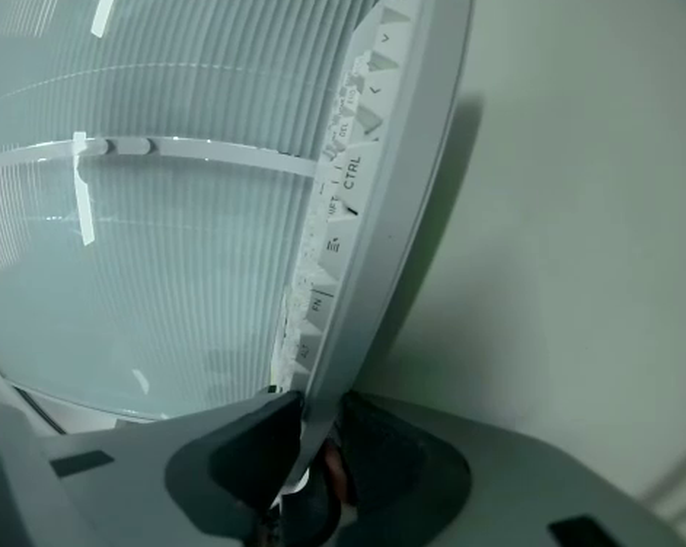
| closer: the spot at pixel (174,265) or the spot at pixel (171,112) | The spot at pixel (171,112) |
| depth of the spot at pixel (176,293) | 46.1 centimetres |
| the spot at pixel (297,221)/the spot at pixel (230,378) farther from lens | The spot at pixel (230,378) |
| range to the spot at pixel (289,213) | 45.9 centimetres |
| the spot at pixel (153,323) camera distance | 47.5 centimetres |
